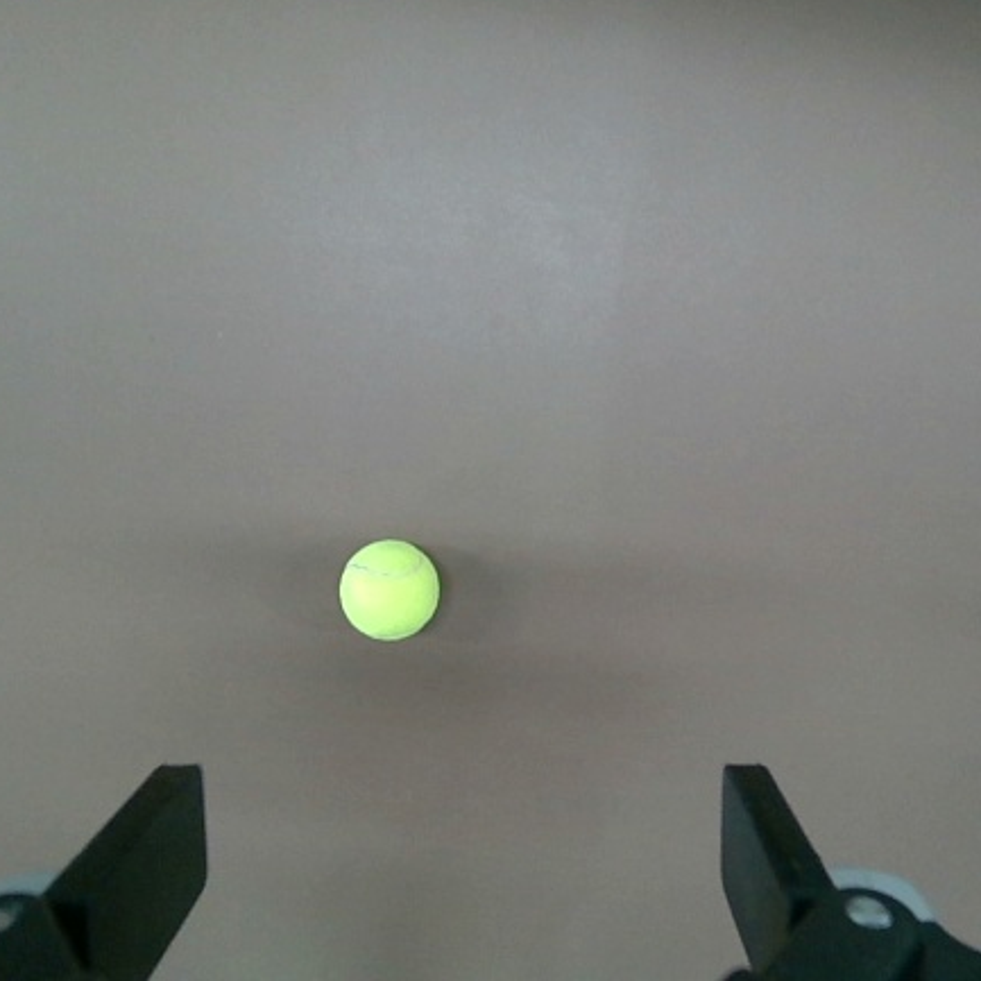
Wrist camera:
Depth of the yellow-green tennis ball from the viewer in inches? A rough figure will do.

22 inches

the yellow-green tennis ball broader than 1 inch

yes

